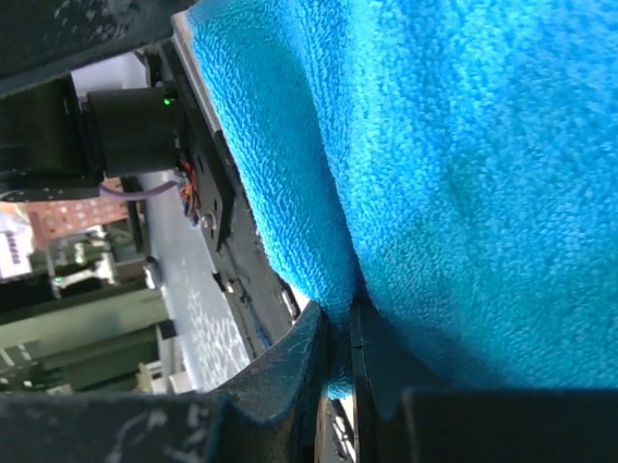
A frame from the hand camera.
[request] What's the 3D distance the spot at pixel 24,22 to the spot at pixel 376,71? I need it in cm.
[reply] 9.1 cm
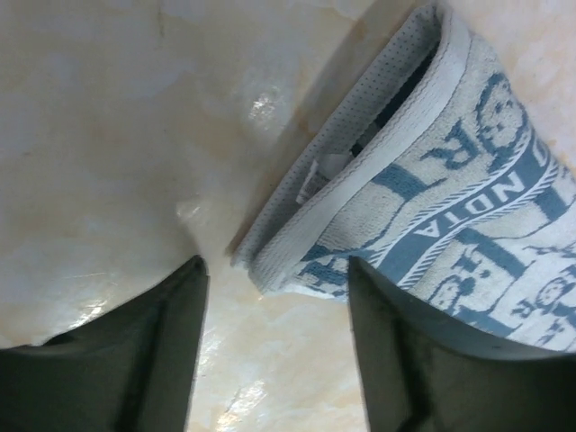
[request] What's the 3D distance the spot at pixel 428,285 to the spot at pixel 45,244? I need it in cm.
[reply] 16.9 cm
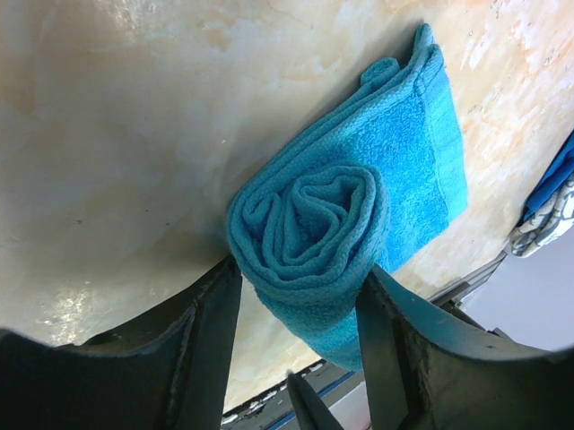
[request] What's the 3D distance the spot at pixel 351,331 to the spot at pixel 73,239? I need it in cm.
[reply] 9.8 cm
